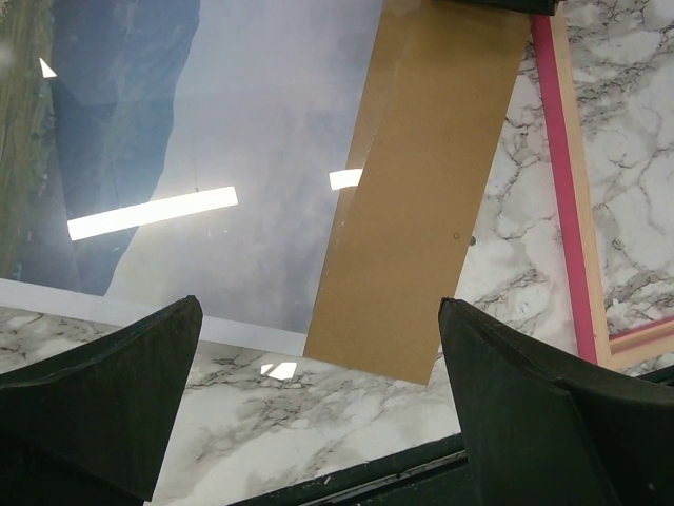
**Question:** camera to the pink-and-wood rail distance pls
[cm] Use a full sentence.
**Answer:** The camera is separated from the pink-and-wood rail by 35.1 cm.

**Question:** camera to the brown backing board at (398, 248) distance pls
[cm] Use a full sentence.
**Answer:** The camera is separated from the brown backing board at (398, 248) by 30.4 cm.

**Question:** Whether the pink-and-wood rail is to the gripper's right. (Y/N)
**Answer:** Y.

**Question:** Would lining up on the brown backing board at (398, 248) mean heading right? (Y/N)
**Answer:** Y.

